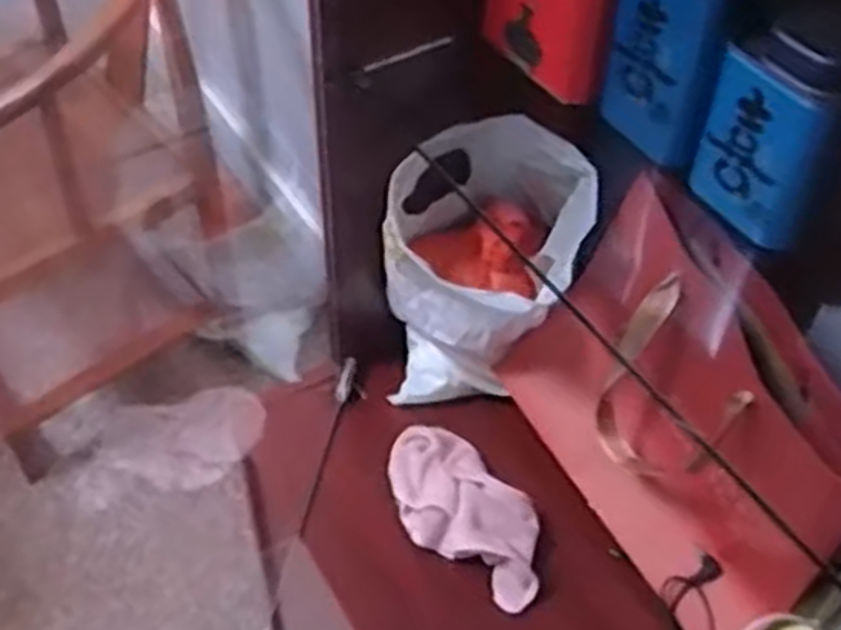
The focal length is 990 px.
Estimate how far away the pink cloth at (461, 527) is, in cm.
81.8
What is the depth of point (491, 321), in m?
0.764
